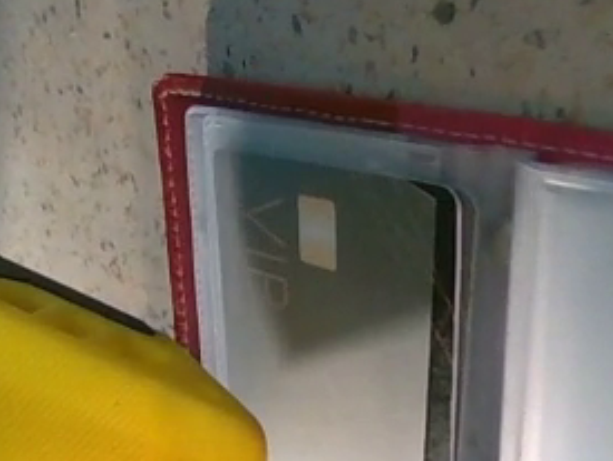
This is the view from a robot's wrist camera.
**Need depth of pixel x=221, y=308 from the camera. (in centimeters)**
The camera is 16.1 cm from pixel x=221, y=308.

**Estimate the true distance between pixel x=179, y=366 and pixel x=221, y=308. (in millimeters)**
It's about 19 mm.

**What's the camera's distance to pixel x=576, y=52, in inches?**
It's roughly 4.2 in from the lens.

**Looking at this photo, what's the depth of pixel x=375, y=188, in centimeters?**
Roughly 12.5 cm from the viewpoint.

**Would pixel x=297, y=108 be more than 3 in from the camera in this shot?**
Yes.

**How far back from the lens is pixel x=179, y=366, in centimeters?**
Roughly 14.5 cm.

